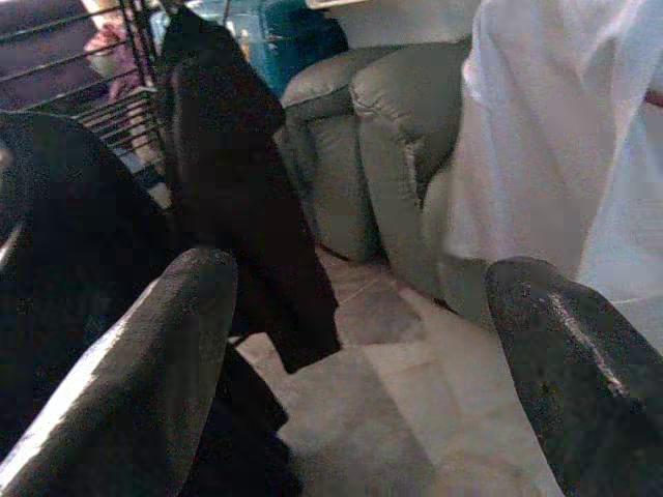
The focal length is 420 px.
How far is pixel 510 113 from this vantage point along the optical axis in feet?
1.511

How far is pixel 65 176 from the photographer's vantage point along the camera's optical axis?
0.341m

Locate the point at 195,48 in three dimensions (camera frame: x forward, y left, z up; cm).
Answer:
(33.5, 11.2, 16.2)

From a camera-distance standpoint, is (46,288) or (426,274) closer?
(46,288)

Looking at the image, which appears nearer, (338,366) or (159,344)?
(159,344)

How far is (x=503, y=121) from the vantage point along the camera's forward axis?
1.542 feet

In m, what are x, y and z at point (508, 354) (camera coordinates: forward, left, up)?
(0.089, -0.037, -0.023)

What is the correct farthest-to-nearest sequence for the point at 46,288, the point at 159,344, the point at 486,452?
the point at 486,452 → the point at 46,288 → the point at 159,344

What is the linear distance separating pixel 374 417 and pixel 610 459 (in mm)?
790

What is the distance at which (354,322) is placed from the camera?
3.135 ft

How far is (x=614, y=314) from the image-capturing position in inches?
2.70

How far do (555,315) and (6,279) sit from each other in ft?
0.970

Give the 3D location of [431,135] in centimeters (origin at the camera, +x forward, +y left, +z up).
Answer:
(67.4, -15.7, 18.3)

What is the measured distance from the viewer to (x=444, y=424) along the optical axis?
75.8cm

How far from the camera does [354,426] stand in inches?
31.01

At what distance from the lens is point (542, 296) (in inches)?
2.98

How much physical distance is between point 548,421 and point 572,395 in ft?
0.035

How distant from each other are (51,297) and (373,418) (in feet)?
2.108

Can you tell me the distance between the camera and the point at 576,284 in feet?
0.255

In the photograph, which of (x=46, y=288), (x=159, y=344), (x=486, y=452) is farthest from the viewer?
(x=486, y=452)

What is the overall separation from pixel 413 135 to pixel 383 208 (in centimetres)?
21.8

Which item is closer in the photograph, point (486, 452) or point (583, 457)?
point (583, 457)
